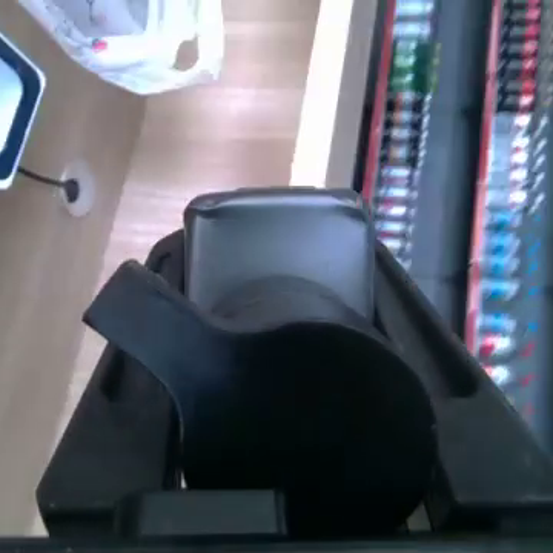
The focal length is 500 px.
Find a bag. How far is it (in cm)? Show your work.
Location: (120, 36)
Endpoints: (62, 47), (223, 47)
Size in pixels = 223 − 62 = 161 px
Real size ≈ 15.6 cm
Distance from the camera = focal length × real size / size in pixels = 500 × 15.6 / 161 = 48.4 cm
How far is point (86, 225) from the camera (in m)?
0.548
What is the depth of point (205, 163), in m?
0.591
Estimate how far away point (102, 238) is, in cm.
58.1
